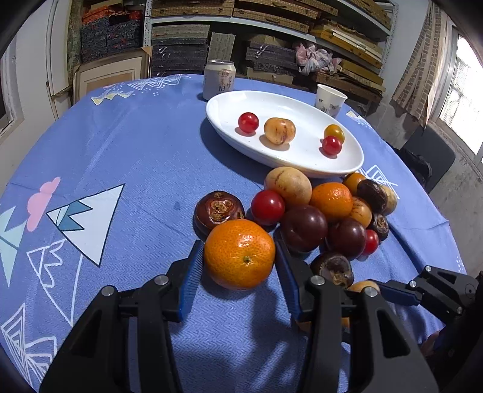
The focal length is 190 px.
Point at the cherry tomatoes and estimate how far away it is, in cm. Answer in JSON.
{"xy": [248, 122], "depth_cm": 23.6}
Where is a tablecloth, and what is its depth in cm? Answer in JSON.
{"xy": [145, 169], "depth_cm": 19.0}
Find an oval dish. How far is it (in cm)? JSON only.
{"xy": [302, 106], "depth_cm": 33.6}
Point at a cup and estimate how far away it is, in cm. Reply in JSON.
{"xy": [331, 100], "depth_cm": 31.6}
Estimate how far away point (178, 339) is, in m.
0.093
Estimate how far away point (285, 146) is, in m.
0.250
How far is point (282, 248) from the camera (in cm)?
10.6
